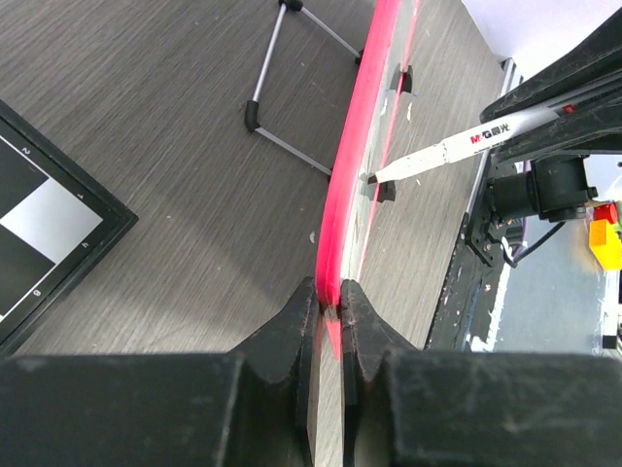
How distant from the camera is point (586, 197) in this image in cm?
47.6

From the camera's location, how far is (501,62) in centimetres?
74.6

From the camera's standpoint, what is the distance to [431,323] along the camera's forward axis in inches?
18.94

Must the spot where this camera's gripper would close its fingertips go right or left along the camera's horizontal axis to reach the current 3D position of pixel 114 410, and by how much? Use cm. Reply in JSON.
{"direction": "left", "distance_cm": 2.1}

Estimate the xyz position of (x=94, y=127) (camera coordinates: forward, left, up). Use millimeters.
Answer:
(286, 143, 70)

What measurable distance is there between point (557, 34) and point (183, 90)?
65.6 centimetres

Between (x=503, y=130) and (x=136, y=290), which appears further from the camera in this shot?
(x=136, y=290)

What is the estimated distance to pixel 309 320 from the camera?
0.346 feet

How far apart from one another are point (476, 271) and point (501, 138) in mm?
432

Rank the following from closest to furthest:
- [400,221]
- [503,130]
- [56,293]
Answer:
[503,130], [56,293], [400,221]

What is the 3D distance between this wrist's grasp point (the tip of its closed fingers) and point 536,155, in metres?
0.10

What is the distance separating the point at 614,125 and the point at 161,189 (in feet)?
0.89

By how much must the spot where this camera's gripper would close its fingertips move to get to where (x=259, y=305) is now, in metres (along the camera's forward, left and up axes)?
(0.194, 0.047, -0.040)

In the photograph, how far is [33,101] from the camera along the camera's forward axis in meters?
0.27

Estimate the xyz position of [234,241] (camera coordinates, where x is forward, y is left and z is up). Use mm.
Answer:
(338, 60, -7)

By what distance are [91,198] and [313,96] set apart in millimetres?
236

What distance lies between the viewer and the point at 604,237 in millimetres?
819

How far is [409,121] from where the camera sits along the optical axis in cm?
51.2

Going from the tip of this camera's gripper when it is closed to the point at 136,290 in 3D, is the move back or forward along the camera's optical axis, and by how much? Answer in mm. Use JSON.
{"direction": "forward", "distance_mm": 137}

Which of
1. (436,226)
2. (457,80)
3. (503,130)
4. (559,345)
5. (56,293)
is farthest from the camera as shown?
(559,345)

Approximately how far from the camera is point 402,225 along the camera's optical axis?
47.3 cm

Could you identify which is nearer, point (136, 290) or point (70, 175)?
point (70, 175)

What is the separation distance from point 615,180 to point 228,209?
1.378ft

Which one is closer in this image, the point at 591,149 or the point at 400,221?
the point at 591,149

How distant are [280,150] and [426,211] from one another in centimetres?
21.5

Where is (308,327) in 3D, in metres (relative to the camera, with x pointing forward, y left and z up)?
(0.103, 0.000, -0.023)

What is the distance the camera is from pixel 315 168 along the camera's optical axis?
0.40 metres
